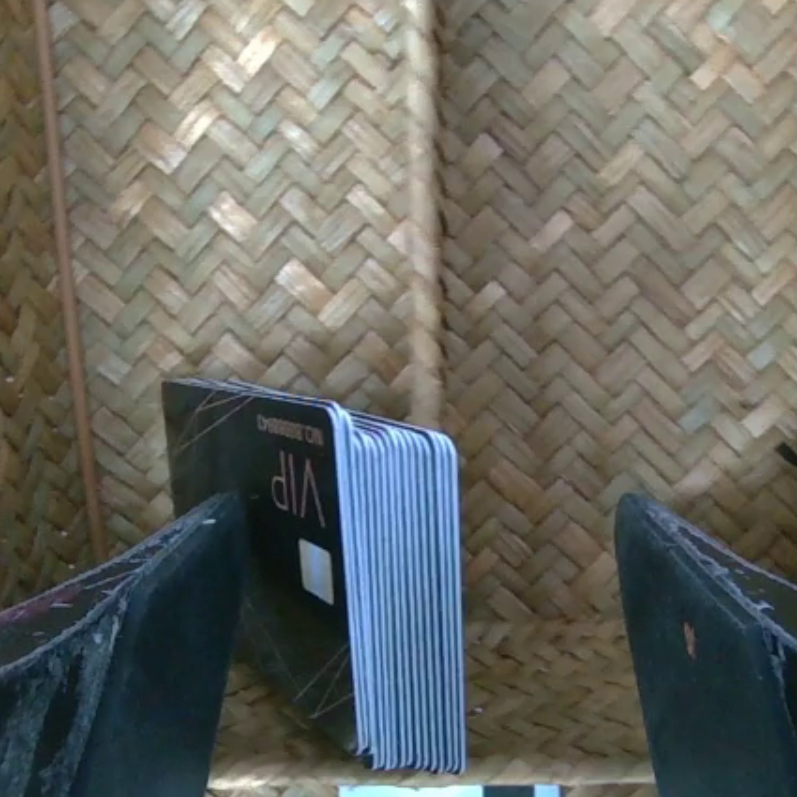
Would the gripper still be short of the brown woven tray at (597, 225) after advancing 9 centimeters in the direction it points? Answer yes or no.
No.
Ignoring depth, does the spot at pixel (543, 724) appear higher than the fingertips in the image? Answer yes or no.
No.
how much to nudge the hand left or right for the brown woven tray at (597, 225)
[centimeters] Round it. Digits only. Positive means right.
+4
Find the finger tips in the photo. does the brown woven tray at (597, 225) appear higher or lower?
Higher.
